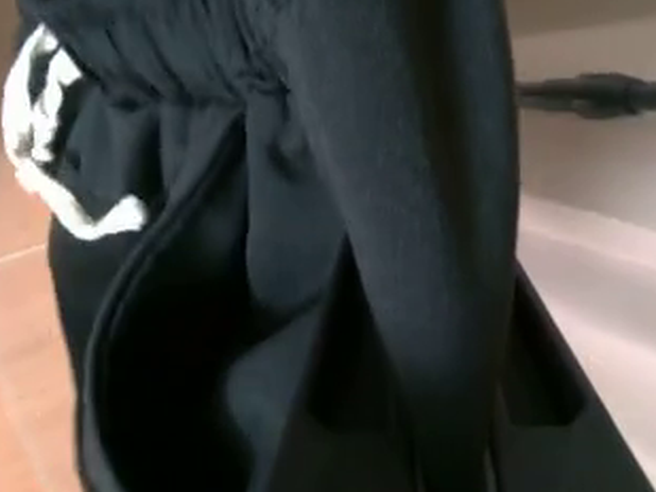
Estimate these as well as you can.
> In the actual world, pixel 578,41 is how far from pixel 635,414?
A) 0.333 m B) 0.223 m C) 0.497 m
C
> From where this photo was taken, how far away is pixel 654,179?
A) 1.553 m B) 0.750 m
B
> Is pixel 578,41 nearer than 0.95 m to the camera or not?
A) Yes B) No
A
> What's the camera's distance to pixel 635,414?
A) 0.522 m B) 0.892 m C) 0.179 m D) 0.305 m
B
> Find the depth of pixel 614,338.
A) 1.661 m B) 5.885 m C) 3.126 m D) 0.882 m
D
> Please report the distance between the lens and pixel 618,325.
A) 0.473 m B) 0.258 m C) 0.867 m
C
